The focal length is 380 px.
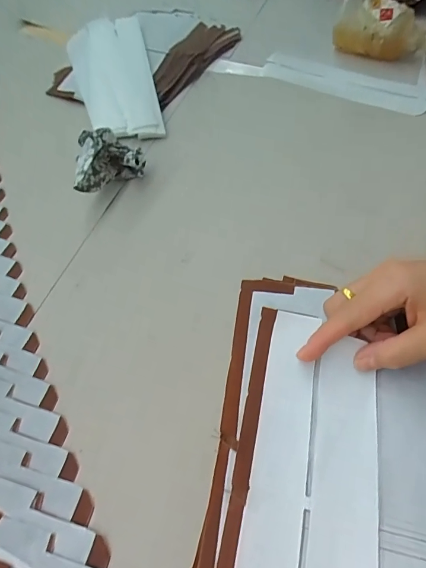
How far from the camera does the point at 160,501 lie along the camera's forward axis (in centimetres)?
22.0

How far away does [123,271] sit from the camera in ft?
1.062

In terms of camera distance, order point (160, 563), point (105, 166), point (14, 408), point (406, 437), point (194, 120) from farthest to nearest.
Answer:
point (194, 120) > point (105, 166) > point (14, 408) > point (406, 437) > point (160, 563)

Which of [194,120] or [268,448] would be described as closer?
[268,448]

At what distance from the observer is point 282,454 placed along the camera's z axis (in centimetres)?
22.1

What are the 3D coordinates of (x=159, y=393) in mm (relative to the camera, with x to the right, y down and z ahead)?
(-37, 75, 258)

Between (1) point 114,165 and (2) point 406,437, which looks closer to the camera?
(2) point 406,437

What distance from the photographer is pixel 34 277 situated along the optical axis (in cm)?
31.5

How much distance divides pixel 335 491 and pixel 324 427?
35 mm

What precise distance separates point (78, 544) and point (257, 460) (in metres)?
0.107

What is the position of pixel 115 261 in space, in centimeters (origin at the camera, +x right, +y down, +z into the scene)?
(-8.5, -2.0, 33.0)

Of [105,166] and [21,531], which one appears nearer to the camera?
[21,531]

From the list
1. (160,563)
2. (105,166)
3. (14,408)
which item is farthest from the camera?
(105,166)

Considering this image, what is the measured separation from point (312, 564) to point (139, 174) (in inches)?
13.45

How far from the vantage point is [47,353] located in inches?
10.77

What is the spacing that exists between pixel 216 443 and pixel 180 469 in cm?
2.7

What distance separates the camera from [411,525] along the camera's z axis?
0.656ft

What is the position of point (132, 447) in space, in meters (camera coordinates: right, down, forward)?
(-0.051, 0.103, 0.239)

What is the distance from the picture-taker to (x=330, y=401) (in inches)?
9.40

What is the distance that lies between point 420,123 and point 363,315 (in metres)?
0.319

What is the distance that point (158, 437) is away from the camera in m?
0.242

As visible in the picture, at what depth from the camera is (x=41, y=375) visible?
0.264 m

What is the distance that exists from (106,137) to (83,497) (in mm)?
299
